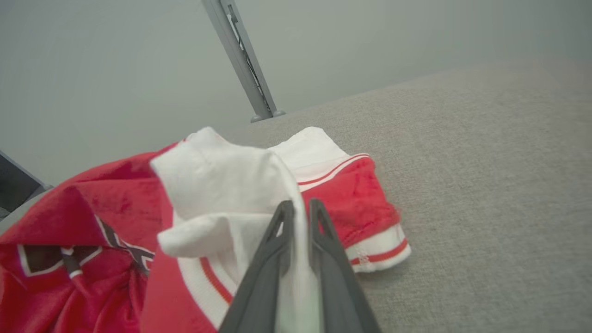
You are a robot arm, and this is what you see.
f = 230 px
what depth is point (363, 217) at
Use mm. 115
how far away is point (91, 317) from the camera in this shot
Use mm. 139
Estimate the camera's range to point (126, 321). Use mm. 144
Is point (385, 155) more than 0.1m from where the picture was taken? Yes.
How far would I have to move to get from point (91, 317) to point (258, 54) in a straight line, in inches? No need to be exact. 23
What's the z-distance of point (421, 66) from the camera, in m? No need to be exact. 0.56
